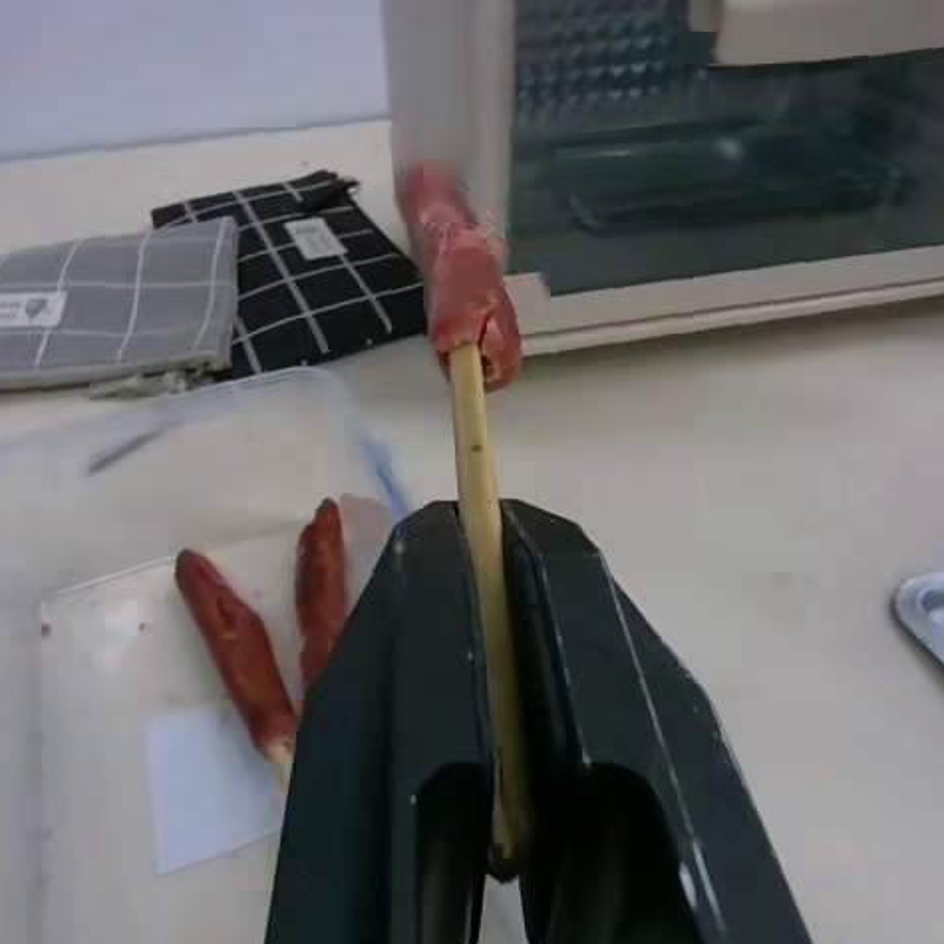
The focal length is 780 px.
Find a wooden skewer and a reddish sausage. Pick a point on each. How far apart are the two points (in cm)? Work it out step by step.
Wooden skewer: pixel (477, 499), depth ≈ 8.9 cm
Reddish sausage: pixel (462, 297), depth ≈ 11.8 cm
Gap in the image plane ≈ 3.0 cm
Depth gap = 11.8 - 8.9 = 2.9 cm
Total distance = √(gap in the image plane² + depth gap²) = √(3.0² + 2.9²) = 4.2 cm
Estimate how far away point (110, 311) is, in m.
0.418
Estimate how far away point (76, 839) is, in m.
0.221
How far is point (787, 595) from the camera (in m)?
0.258
